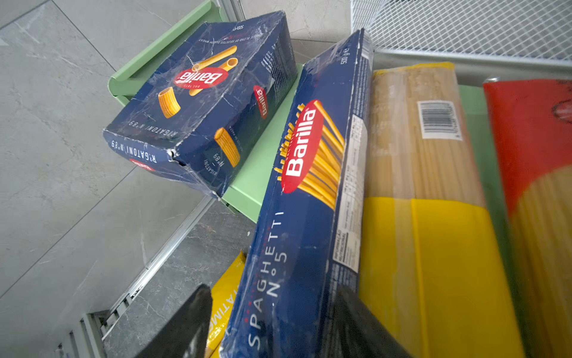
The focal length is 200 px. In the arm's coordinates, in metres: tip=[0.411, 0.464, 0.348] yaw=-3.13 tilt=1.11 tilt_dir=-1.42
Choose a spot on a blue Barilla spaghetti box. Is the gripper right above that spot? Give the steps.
Blue Barilla spaghetti box: pixel (303, 174)
Spot straight below the gripper: (283, 297)
Error right in the picture ≈ 0.016 m
Error up in the picture ≈ 0.069 m
Picture right, in the arm's axes = (cos(yaw), sin(yaw)) = (cos(-3.13), sin(-3.13)) = (-1.000, -0.012)
Picture up, in the arm's axes = (-sin(yaw), cos(yaw)) = (0.012, -1.000)
Move = error right × picture right + error up × picture up = 0.016 × (-1.000, -0.012) + 0.069 × (0.012, -1.000) = (-0.015, -0.069) m
Goal = tip + move = (0.411, 0.464) + (-0.015, -0.069) = (0.396, 0.395) m
Length of the move = √((-0.015)² + (-0.069)²) = 0.071 m
Lined up (within 0.02 m)? 0.071 ≥ 0.02, so no
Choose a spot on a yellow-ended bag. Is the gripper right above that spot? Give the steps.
Yellow-ended bag: pixel (427, 185)
Spot straight below the gripper: (283, 297)
Error right in the picture ≈ 0.094 m
Error up in the picture ≈ 0.058 m
Picture right, in the arm's axes = (cos(yaw), sin(yaw)) = (cos(-3.13), sin(-3.13)) = (-1.000, -0.012)
Picture up, in the arm's axes = (-sin(yaw), cos(yaw)) = (0.012, -1.000)
Move = error right × picture right + error up × picture up = 0.094 × (-1.000, -0.012) + 0.058 × (0.012, -1.000) = (-0.093, -0.059) m
Goal = tip + move = (0.411, 0.464) + (-0.093, -0.059) = (0.318, 0.405) m
Length of the move = √((-0.093)² + (-0.059)²) = 0.110 m
Lined up (within 0.02 m)? 0.110 ≥ 0.02, so no
